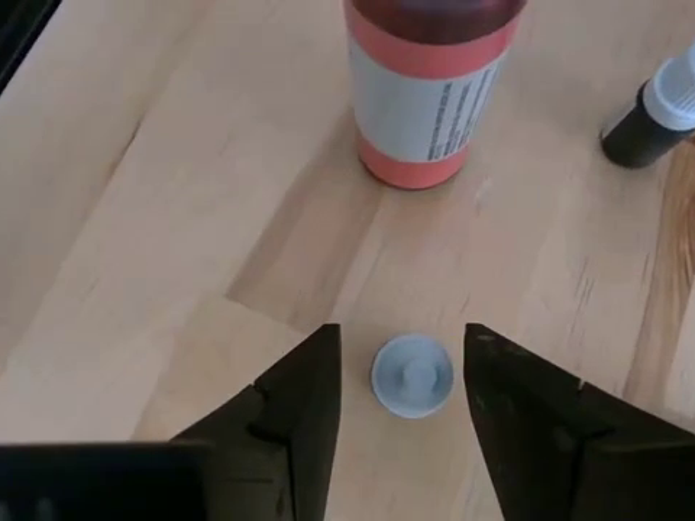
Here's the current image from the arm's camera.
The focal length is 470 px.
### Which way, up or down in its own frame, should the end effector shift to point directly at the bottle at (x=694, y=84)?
up

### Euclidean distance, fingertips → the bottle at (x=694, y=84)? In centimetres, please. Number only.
9.0

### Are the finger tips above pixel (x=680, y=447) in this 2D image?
yes

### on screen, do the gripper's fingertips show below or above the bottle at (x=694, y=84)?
below

